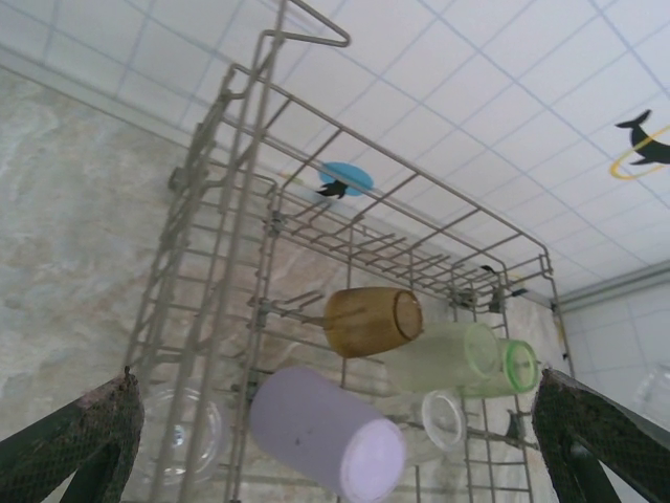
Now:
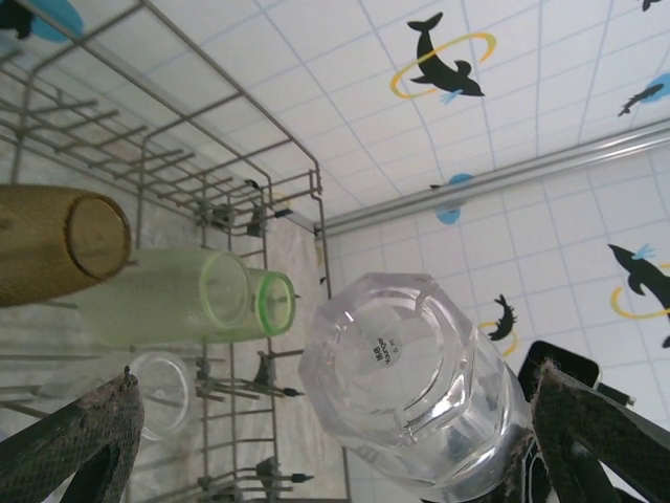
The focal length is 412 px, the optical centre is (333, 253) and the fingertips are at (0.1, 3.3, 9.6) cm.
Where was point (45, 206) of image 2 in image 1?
[382, 299]
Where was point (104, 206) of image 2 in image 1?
[408, 297]
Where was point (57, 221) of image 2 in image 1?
[389, 306]
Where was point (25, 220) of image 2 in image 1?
[373, 307]
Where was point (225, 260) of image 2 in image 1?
[480, 329]
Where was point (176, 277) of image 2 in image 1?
[448, 340]
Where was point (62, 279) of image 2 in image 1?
[390, 339]
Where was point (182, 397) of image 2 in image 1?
[457, 426]
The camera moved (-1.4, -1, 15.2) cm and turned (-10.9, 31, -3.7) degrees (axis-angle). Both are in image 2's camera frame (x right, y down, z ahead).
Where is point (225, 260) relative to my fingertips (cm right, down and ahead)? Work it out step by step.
Match in image 1: (480, 329)
Lens distortion: small, but the parallax is too slight for a reliable depth
Depth ≈ 30.5 cm
Right of the camera = (x − centre x) × depth ÷ focal length = (225 − 333) × 30.5 ÷ 412 = -8.0 cm
Down from the camera = (y − centre y) × depth ÷ focal length = (260 − 253) × 30.5 ÷ 412 = 0.5 cm
Offset = (right, down, depth) − fingertips = (-8.0, 0.5, 30.5) − (0.1, 3.3, 9.6) = (-8.1, -2.8, 20.9) cm
Between the fingers? no
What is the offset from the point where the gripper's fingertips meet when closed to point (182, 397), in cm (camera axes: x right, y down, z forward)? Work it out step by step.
Match in image 1: (457, 426)
Lens distortion: small
Without the rotation = (457, 426) rotated by (10.9, -31, 3.7) degrees = (219, 337)
Shift in y = 337 − 397 = -60 px
Pixels from centre = 337 − 253 = 84 px
Depth = (focal length × move down − pixels from centre × move ahead) ÷ shift = (412 × (-1) − 84 × 15.2) ÷ (-60) = (-412 − 1276.8) ÷ (-60) = -1688.8 ÷ (-60) = 28.1 cm
Right of the camera = (x − centre x) × depth ÷ focal length = (182 − 333) × 28.1 ÷ 412 = -10.3 cm
Down from the camera = (y − centre y) × depth ÷ focal length = (397 − 253) × 28.1 ÷ 412 = 9.8 cm
Offset = (right, down, depth) − fingertips = (-10.3, 9.8, 28.1) − (0.1, 3.3, 9.6) = (-10.4, 6.5, 18.5) cm
Between the fingers? no
